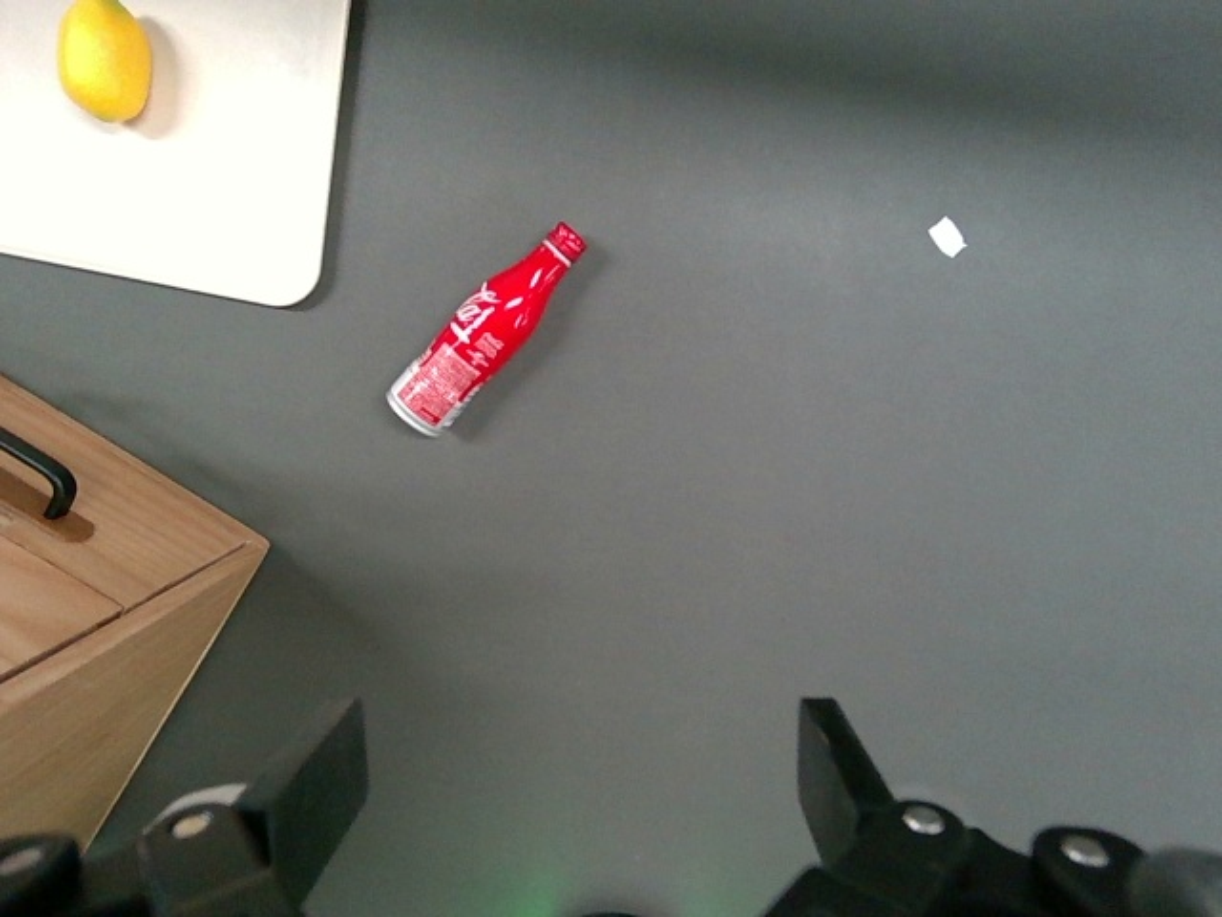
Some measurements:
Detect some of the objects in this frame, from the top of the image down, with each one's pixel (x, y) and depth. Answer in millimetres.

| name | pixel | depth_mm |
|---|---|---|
| yellow lemon | [104, 52] | 500 |
| white tray | [220, 186] | 560 |
| small white square | [946, 234] | 570 |
| red soda bottle | [497, 319] | 535 |
| wooden cabinet | [109, 608] | 443 |

